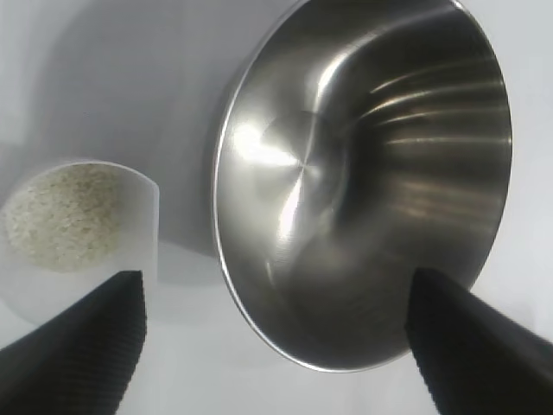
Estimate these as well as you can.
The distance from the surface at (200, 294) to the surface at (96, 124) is 13 centimetres.
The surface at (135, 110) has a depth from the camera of 27 centimetres.
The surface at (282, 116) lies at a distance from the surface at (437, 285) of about 22 centimetres.
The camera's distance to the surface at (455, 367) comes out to 10 centimetres.
